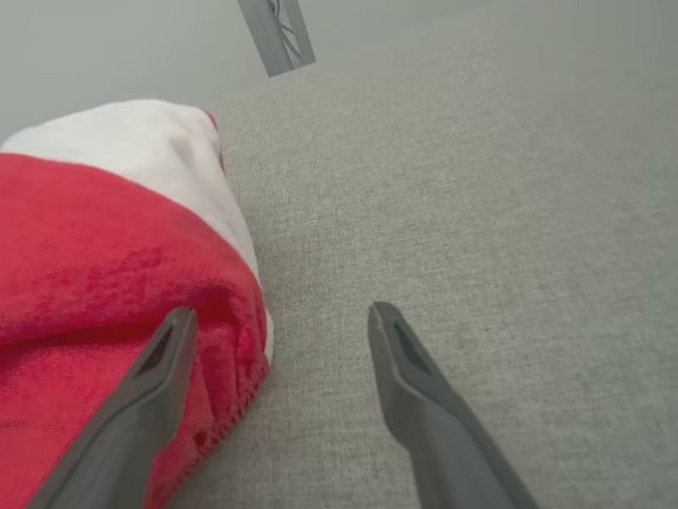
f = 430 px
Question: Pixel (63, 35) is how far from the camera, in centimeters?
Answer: 53.2

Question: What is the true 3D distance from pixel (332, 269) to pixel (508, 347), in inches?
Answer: 2.4

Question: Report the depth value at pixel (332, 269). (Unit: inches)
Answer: 6.1

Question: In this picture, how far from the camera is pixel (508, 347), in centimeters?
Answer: 12.2

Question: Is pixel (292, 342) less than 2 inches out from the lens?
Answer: No.

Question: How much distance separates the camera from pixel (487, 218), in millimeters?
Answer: 156

